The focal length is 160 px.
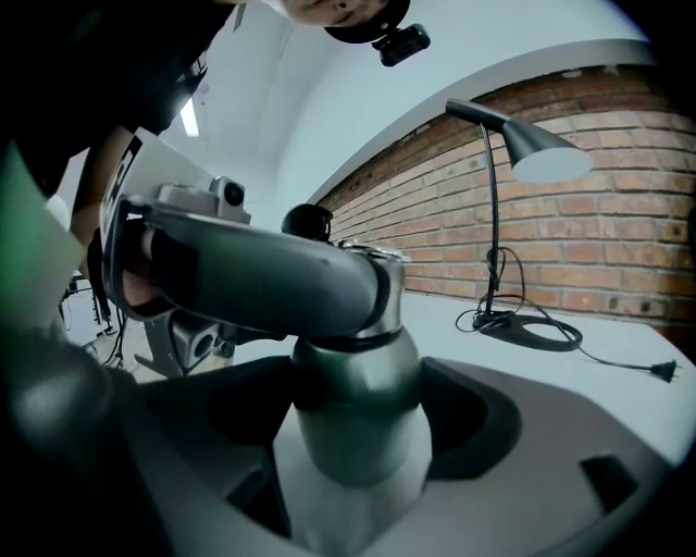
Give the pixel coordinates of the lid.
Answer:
[394,295]

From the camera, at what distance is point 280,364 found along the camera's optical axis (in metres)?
0.089

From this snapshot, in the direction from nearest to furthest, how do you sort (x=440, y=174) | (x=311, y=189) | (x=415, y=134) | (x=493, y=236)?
1. (x=493, y=236)
2. (x=440, y=174)
3. (x=415, y=134)
4. (x=311, y=189)

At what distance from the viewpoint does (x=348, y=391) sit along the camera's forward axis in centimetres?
7.3

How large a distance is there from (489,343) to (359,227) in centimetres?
86.1

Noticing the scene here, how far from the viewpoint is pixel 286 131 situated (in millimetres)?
2193

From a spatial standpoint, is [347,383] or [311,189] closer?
[347,383]

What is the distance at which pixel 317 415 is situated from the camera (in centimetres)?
8.0

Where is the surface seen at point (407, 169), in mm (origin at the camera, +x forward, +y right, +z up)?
(630, 237, 472)

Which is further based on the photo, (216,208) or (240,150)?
(240,150)

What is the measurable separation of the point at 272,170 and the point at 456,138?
3629mm

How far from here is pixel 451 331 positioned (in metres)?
0.278

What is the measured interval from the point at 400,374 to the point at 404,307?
412 millimetres

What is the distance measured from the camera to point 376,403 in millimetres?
73

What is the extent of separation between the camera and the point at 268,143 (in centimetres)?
246.2

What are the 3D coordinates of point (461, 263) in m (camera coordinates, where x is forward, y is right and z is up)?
(0.488, 0.360, 0.042)

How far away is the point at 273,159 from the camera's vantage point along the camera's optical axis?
2.879m

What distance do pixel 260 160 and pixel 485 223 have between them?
13.085 ft
